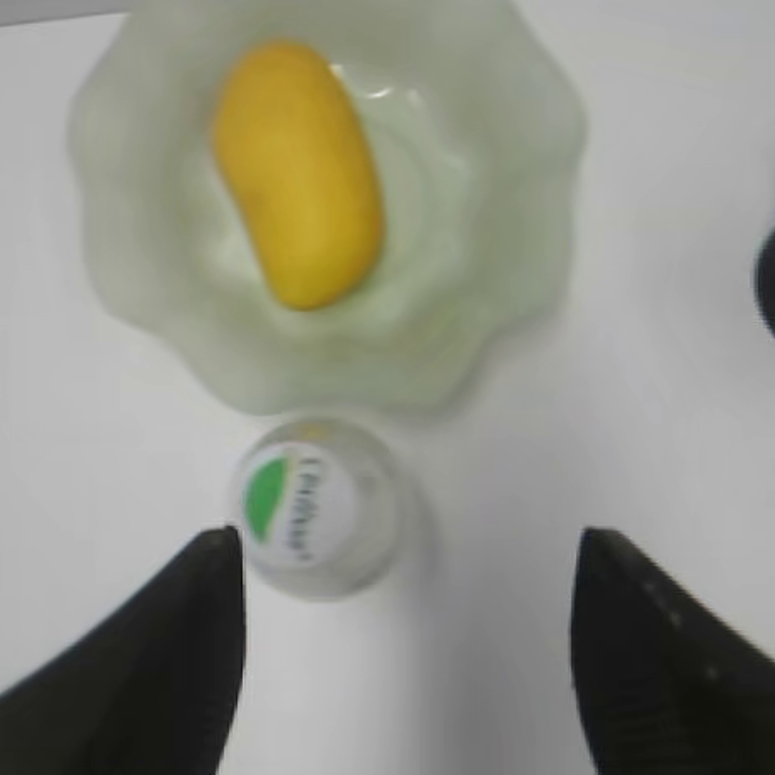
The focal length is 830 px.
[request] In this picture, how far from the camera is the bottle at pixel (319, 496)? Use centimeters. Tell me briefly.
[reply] The range from the camera to the bottle at pixel (319, 496) is 20.0 cm.
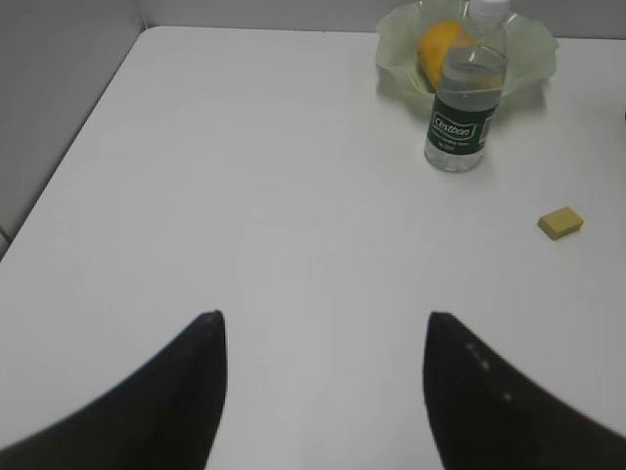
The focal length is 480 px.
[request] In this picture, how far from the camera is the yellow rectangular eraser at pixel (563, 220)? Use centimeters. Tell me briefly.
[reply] The range from the camera to the yellow rectangular eraser at pixel (563, 220) is 43.4 cm.
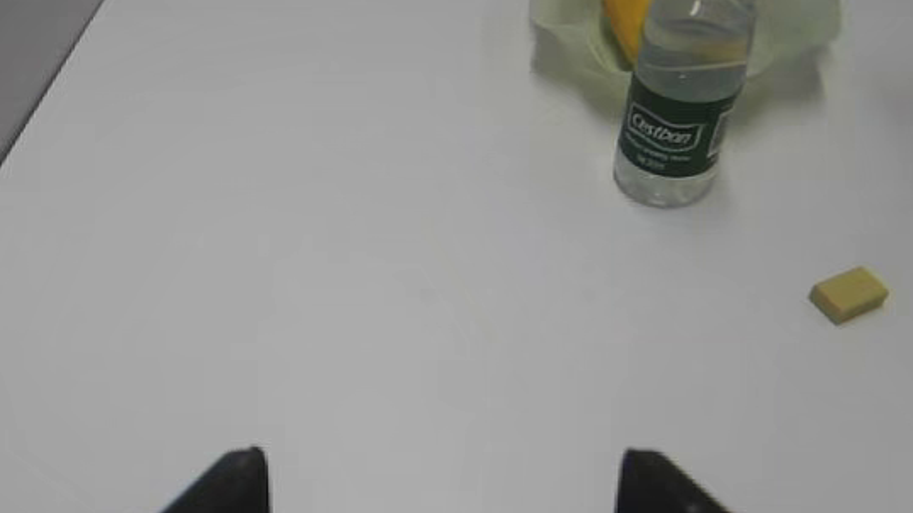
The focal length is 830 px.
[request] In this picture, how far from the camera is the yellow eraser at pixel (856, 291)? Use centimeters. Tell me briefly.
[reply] The range from the camera to the yellow eraser at pixel (856, 291) is 43.5 cm.
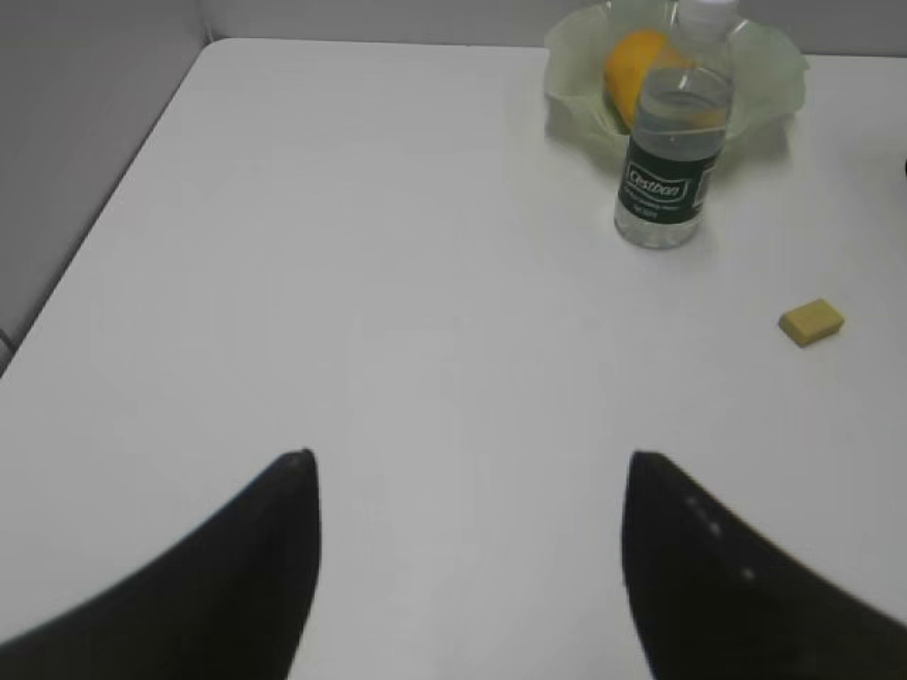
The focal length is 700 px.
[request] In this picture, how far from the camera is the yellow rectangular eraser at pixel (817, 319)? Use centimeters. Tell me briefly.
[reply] The range from the camera to the yellow rectangular eraser at pixel (817, 319) is 43.4 cm.
